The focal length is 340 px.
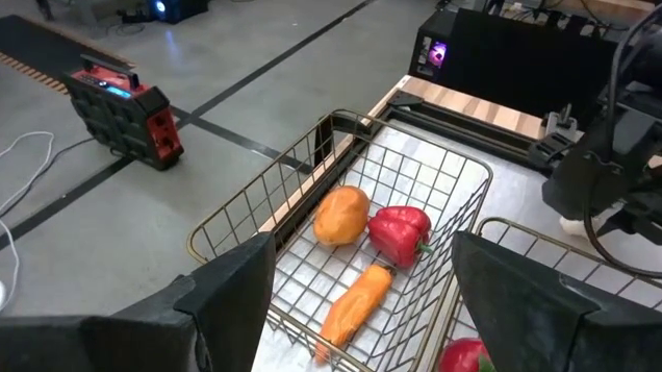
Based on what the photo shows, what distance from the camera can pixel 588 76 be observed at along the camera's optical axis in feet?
4.53

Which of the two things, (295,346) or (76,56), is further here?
(76,56)

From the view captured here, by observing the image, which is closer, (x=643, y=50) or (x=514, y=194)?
(x=643, y=50)

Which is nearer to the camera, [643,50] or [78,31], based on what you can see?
[643,50]

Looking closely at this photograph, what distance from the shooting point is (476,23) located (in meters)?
1.58

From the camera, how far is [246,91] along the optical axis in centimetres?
224.4

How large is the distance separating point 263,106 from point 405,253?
6.222 ft

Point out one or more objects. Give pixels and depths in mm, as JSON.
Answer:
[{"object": "carrot", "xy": [351, 302], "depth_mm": 356}]

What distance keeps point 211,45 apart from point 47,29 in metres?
1.30

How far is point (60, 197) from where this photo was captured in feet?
5.04

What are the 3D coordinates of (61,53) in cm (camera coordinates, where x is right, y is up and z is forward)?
(-194.9, 95.8, 244.0)

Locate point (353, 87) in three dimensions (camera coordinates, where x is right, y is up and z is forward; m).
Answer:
(0.157, 0.690, 2.361)

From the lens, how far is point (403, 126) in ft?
2.14

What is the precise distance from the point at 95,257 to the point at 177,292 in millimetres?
1591

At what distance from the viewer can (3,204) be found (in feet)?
4.88

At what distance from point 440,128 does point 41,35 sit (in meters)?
3.29

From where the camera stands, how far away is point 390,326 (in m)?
0.38

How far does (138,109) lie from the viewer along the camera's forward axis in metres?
1.44
